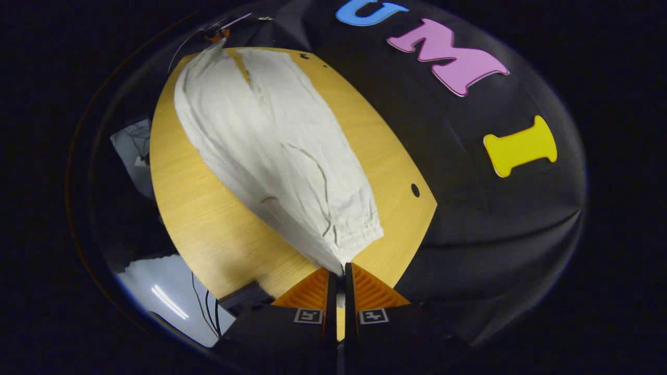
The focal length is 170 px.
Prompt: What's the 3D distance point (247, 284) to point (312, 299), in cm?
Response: Around 13.4 cm

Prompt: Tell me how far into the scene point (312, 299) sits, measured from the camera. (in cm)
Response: Around 8.0 cm

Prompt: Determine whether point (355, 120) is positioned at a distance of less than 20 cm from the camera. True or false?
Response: False

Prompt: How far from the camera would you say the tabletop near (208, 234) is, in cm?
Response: Around 15.4 cm

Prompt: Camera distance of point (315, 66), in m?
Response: Around 0.535 m

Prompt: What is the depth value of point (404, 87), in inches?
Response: Around 18.9 in

